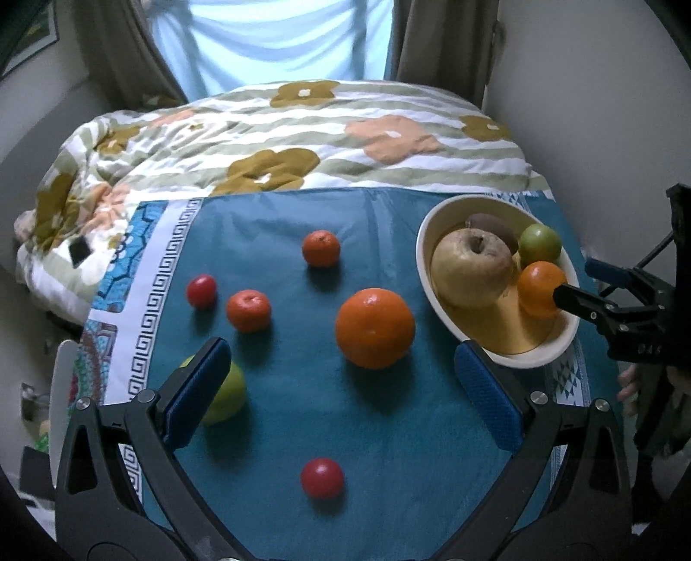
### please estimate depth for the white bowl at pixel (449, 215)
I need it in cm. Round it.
27 cm

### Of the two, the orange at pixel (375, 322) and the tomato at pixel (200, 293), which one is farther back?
the tomato

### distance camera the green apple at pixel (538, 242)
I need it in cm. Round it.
22 cm

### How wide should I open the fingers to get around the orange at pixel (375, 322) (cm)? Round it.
6 cm

